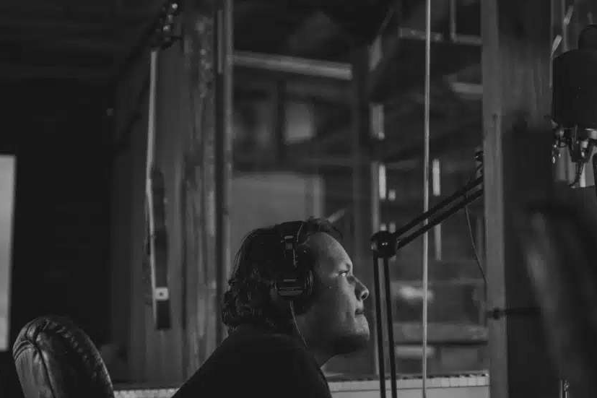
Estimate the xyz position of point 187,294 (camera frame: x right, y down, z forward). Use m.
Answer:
(-0.48, 0.41, 5.67)

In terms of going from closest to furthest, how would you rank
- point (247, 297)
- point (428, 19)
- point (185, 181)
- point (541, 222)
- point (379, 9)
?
point (541, 222), point (247, 297), point (428, 19), point (185, 181), point (379, 9)

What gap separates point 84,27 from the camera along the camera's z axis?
669cm

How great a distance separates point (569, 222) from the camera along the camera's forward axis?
1101mm

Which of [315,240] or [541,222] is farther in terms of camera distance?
[315,240]

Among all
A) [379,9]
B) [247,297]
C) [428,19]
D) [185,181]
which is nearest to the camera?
[247,297]

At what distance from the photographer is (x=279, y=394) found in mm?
2566

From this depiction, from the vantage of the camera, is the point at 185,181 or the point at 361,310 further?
the point at 185,181

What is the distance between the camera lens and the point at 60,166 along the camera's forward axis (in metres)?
7.50

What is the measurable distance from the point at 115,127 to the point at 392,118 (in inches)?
62.4

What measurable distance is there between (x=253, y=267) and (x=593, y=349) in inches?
74.4

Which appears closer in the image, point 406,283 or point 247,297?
point 247,297

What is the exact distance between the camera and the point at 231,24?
5788 millimetres

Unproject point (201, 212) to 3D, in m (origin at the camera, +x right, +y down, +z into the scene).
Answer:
(-0.42, 0.06, 5.68)

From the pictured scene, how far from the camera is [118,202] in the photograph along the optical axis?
738 cm

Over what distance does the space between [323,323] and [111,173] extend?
15.5 ft

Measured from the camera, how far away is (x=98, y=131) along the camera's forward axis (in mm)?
7584

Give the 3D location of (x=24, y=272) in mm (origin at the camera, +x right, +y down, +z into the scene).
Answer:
(-1513, 407, 7326)

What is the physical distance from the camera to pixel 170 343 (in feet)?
19.2

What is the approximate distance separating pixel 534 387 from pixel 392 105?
5470 millimetres

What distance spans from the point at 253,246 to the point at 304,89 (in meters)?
5.01

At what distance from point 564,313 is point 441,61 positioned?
6038 millimetres

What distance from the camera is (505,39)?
2.35m
